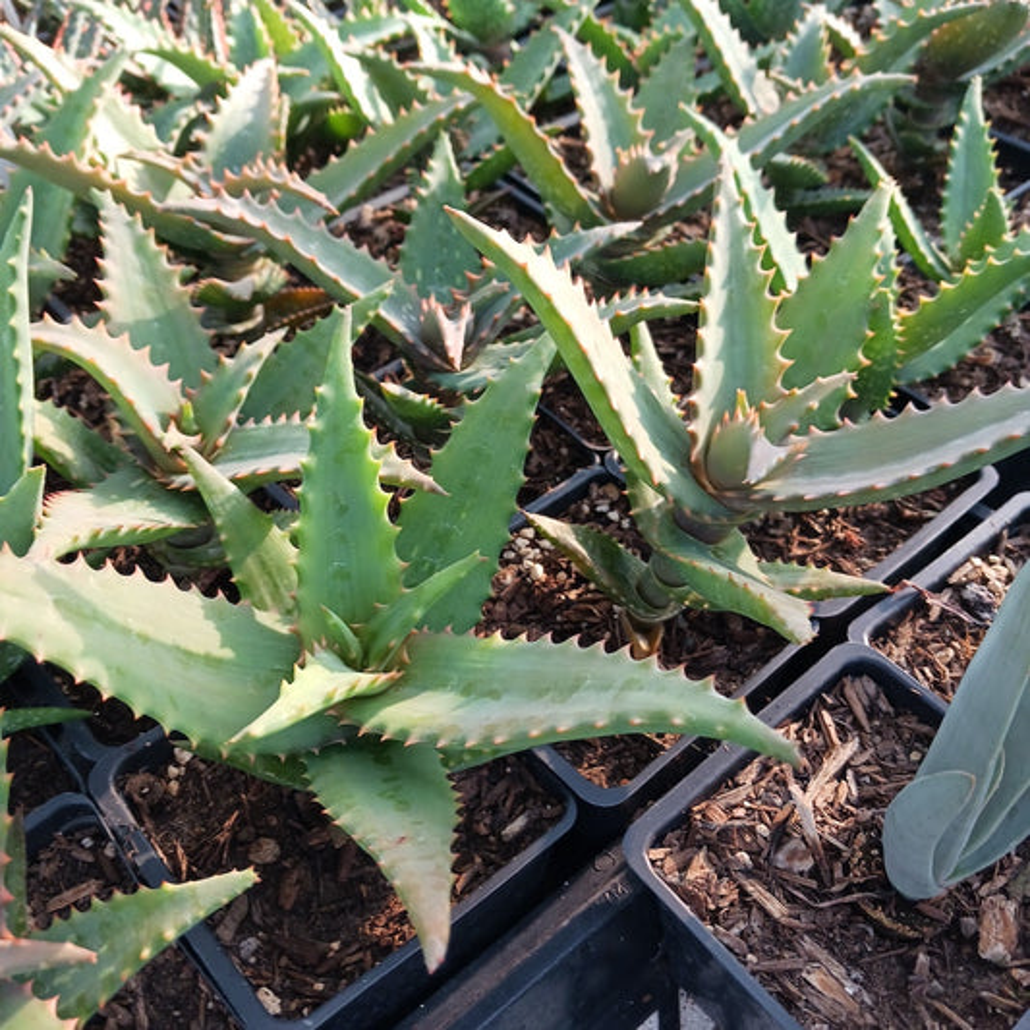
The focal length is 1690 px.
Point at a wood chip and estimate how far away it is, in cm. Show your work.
Pixel: (998, 930)
Edges: (998, 965), (1000, 895)
Size in pixels = sqrt((1000 - 998)^2 + (965 - 895)^2) = 70 px
True size: about 2.0 cm
Distance = focal length * true size / size in pixels = 1690 * 2.0 / 70 = 48.3 cm
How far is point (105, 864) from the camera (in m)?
0.497
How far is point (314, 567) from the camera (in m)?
0.434
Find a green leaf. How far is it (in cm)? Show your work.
Pixel: (547, 696)
Edges: (350, 704), (791, 746)
Size in pixels = sqrt((791 - 350)^2 + (746 - 704)^2) = 443 px
True size: about 10.9 cm
Distance = focal length * true size / size in pixels = 1690 * 10.9 / 443 = 41.6 cm
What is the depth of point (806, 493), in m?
0.455
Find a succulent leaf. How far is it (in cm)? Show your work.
Pixel: (343, 507)
Edges: (343, 310), (343, 619)
Size in pixels = 619 - 310 = 309 px
True size: about 7.9 cm
Distance = focal length * true size / size in pixels = 1690 * 7.9 / 309 = 43.2 cm
